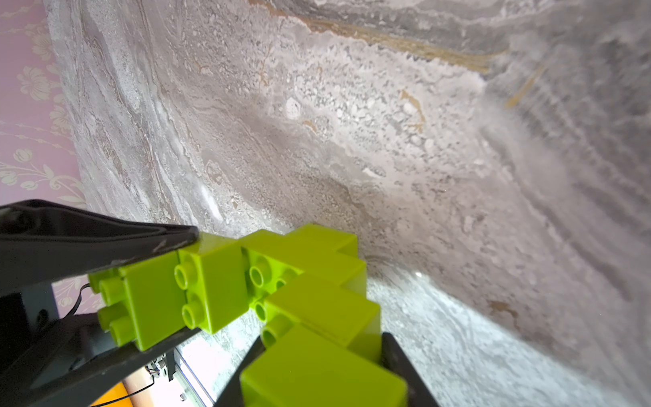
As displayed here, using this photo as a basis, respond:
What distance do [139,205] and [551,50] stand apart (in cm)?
38.6

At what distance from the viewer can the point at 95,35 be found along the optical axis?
28.8 centimetres

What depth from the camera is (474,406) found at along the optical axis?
0.115m

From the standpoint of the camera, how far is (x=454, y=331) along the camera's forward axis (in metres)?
0.112

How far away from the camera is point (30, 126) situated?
46.0cm

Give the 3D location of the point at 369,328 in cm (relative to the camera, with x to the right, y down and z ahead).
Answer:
(1.3, 3.5, 8.4)

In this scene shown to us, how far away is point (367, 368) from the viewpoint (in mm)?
68

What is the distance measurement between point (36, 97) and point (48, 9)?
14.7 centimetres

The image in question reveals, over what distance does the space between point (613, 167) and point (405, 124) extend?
5.9cm

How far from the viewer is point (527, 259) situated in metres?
0.090

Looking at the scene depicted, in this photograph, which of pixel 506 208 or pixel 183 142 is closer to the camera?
pixel 506 208

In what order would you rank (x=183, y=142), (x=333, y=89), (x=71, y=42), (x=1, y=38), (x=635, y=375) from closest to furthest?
(x=635, y=375) < (x=333, y=89) < (x=183, y=142) < (x=71, y=42) < (x=1, y=38)

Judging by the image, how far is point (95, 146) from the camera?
1.278ft

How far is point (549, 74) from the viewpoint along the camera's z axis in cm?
7.6

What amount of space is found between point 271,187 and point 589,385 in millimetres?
152

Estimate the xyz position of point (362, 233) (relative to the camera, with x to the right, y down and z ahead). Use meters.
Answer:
(0.017, 0.013, 0.129)

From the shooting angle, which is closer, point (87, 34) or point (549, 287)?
point (549, 287)

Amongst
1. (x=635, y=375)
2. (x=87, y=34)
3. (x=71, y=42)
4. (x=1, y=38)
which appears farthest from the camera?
(x=1, y=38)

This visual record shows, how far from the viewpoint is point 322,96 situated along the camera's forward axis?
125 mm

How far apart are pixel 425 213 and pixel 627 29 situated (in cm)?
6.9

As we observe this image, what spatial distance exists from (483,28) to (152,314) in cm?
14.9

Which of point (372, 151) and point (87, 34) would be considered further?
point (87, 34)

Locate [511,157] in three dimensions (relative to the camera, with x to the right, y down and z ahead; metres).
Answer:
(0.059, -0.014, 0.086)
